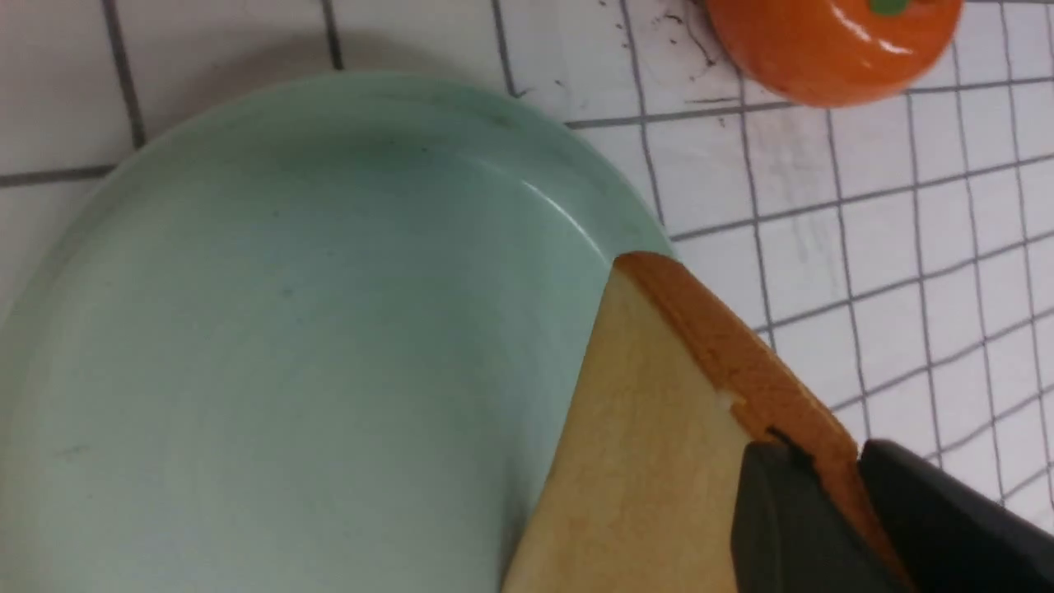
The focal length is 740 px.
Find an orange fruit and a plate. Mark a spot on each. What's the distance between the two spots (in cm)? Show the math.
Orange fruit: at (836, 52), depth ≈ 21.7 cm
Plate: at (294, 336), depth ≈ 18.1 cm
Offset across the image ≈ 16.7 cm
Depth offset = 21.7 - 18.1 = 3.6 cm
Total distance = sqrt(offset across the image^2 + depth offset^2) = sqrt(16.7^2 + 3.6^2) = 17.1 cm
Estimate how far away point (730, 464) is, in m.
0.104
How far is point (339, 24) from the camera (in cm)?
19.2
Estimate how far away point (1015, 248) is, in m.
0.392
